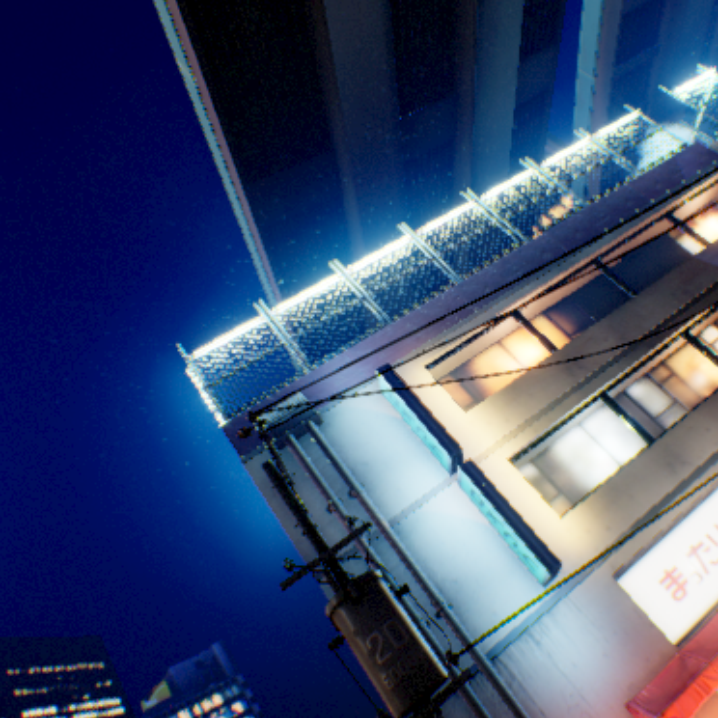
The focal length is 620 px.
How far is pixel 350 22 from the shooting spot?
21977mm

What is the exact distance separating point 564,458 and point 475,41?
1966 cm

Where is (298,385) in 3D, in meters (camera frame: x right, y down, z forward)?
(-1.25, 0.59, 14.30)

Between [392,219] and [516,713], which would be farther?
[392,219]

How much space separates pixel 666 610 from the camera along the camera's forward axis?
10676 millimetres

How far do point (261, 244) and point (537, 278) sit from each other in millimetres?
16970

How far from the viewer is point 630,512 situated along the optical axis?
37.9 feet

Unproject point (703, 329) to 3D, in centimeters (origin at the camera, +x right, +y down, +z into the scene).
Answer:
(895, -77, 1482)

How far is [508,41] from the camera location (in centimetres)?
2634

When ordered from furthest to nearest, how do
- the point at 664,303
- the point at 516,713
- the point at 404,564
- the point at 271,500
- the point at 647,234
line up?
the point at 647,234 → the point at 664,303 → the point at 271,500 → the point at 404,564 → the point at 516,713

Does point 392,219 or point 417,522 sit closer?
point 417,522

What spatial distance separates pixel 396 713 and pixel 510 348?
974cm

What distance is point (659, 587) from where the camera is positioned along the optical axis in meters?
10.9

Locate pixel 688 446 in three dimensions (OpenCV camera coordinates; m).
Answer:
(6.95, 1.85, 12.10)

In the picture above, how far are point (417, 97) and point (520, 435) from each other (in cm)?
2035

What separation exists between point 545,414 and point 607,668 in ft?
16.5

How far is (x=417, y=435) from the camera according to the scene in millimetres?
13072

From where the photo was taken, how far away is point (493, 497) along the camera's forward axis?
36.7 ft

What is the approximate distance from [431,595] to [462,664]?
1252 mm

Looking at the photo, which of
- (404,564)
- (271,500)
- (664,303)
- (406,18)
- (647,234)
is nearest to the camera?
(404,564)

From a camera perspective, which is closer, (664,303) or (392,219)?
(664,303)

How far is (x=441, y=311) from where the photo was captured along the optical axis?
49.1ft

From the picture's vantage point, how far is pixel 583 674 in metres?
10.2
